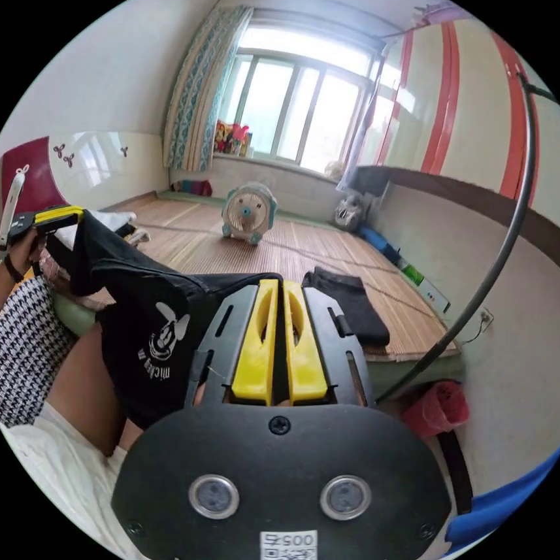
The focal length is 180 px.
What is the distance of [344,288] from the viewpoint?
0.90m

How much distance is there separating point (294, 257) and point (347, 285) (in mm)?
417

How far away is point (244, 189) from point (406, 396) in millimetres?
2040

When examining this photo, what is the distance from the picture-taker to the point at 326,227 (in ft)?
6.88

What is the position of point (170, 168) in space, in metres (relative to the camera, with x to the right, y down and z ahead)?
(-1.431, -1.450, 1.885)

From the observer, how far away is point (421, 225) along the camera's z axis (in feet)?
5.00

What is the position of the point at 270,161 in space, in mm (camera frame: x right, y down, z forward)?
(-125, -1477, 2026)

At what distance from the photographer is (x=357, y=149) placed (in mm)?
1665

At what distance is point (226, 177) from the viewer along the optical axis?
207.8 cm

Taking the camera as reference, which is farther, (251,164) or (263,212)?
(251,164)

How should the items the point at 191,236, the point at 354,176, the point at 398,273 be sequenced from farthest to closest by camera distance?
the point at 354,176, the point at 398,273, the point at 191,236

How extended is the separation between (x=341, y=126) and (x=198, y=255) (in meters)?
2.78

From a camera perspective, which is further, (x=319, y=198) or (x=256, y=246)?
(x=319, y=198)

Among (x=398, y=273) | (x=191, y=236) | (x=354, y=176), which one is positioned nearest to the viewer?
(x=191, y=236)

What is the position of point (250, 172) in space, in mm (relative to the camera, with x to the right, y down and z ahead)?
(-378, -1354, 2072)

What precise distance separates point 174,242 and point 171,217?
1.760 ft

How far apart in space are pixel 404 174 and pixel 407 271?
96.1 centimetres

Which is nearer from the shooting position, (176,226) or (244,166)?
(176,226)

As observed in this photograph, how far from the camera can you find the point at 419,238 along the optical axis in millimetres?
1532

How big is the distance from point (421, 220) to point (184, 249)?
2.15 meters

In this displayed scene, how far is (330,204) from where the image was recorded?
7.446 feet

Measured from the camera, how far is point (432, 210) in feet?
4.50

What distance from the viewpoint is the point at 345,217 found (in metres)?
2.13
